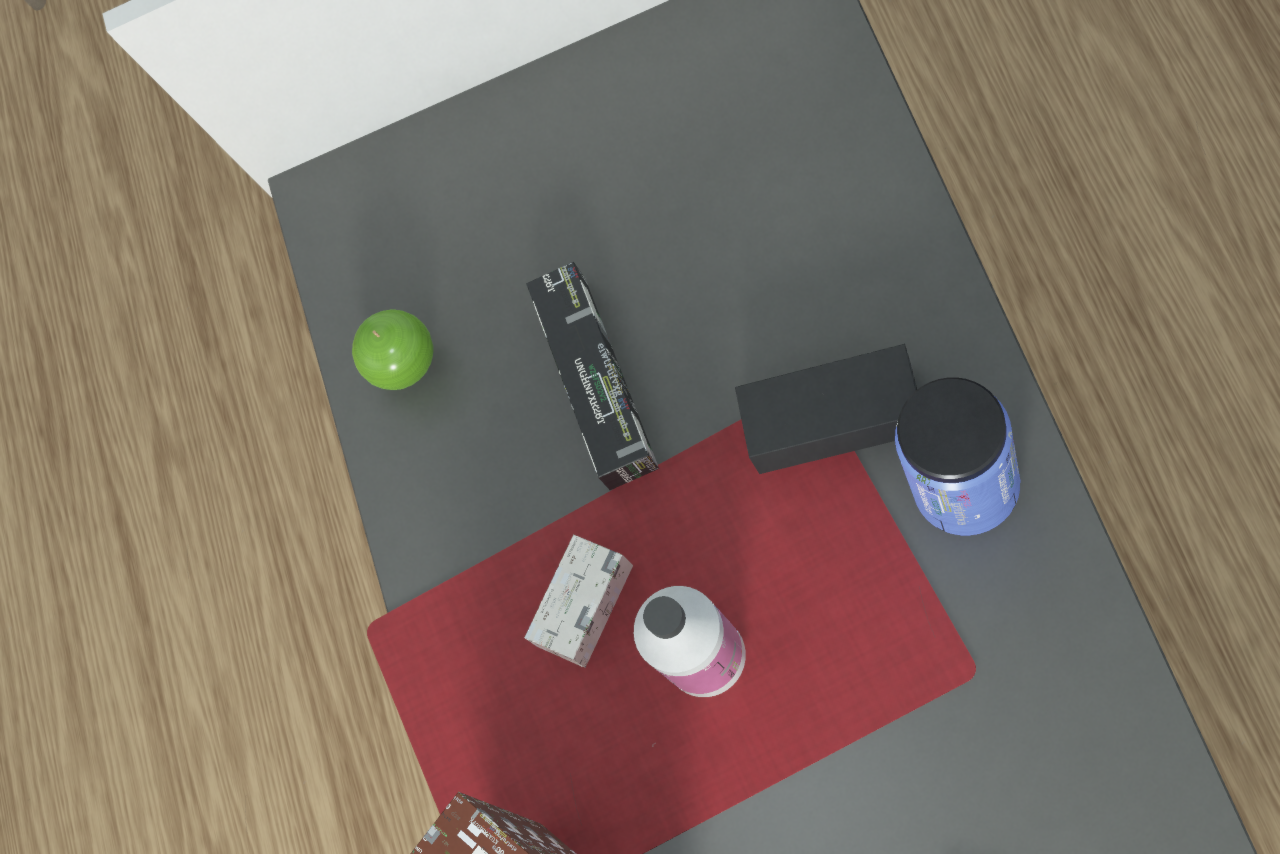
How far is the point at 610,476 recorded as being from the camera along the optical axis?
58.27 inches

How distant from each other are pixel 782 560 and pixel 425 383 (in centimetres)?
37.8

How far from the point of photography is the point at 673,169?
159.9cm

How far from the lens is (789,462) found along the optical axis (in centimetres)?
146.2

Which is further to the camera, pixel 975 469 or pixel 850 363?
pixel 850 363

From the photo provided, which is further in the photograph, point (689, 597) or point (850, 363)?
point (850, 363)

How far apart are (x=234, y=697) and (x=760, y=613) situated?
1.298 meters

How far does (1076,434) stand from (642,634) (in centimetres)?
116.1

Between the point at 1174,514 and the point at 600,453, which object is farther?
the point at 1174,514

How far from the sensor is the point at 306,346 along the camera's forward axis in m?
2.678

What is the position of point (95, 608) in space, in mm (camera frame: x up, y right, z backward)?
(-274, -822, -2620)

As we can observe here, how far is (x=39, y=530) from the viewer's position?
269.0 cm

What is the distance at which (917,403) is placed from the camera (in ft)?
4.285

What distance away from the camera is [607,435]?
1484 millimetres

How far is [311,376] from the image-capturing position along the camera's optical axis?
8.720 feet

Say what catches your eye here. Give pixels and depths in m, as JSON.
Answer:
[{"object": "box", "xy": [825, 409], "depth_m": 1.432}]

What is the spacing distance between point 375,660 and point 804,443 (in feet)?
3.973

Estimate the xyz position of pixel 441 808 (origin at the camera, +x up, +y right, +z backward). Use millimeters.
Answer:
(-319, -166, -1452)
